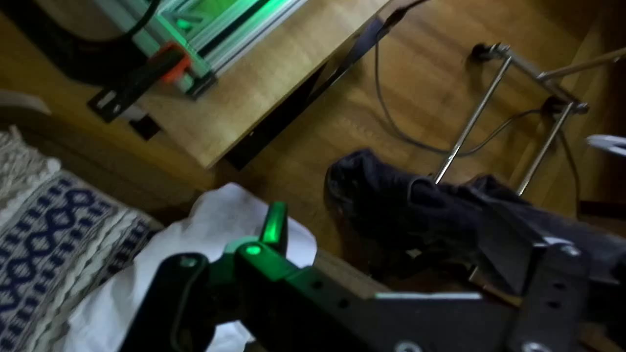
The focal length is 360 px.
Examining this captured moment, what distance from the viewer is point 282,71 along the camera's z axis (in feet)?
1.47

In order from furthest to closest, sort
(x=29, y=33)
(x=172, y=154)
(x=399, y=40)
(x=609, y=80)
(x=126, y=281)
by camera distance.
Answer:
(x=609, y=80) → (x=399, y=40) → (x=172, y=154) → (x=126, y=281) → (x=29, y=33)

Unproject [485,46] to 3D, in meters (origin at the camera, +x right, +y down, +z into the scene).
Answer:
(0.557, -0.434, 1.181)

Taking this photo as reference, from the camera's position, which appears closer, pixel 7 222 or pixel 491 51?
pixel 7 222

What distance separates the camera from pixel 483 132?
1.23 meters

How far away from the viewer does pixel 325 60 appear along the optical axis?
0.47 metres

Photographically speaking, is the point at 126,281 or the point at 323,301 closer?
the point at 323,301

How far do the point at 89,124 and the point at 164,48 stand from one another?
0.78 meters

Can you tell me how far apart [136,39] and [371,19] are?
0.29 metres

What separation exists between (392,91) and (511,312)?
1.15 m

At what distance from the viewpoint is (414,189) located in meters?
0.87

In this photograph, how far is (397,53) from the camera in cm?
118.1

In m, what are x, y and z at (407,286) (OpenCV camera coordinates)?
(0.293, 0.350, 1.154)

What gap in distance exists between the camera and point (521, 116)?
49.12 inches

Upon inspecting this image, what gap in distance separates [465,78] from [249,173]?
0.79 metres

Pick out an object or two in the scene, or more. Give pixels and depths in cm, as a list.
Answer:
- woven textile [54, 244]: 50.4 cm

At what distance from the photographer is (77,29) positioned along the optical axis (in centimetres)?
40.2

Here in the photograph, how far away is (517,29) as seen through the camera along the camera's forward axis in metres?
1.25
